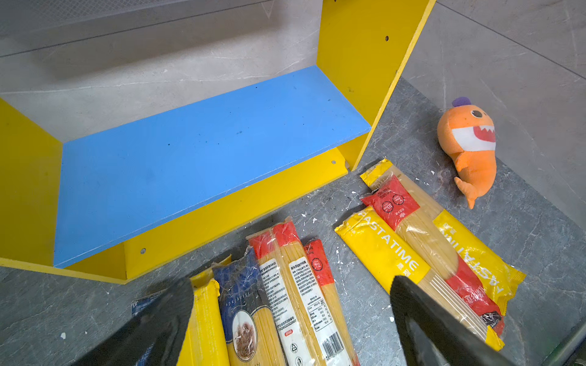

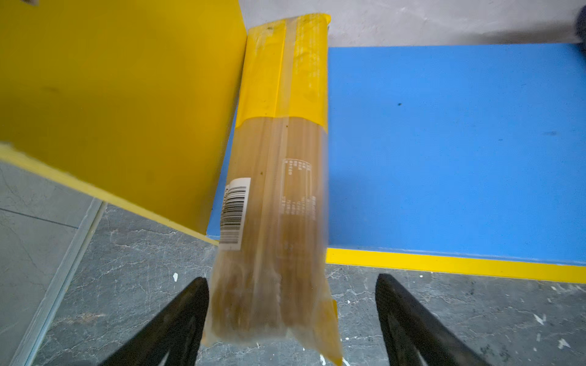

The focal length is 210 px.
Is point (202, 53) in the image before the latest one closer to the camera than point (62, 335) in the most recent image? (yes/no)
no
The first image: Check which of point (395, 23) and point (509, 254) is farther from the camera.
point (509, 254)
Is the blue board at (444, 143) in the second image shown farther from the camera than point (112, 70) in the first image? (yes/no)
no
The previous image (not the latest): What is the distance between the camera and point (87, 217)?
0.28 m
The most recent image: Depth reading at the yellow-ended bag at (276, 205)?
0.12 m
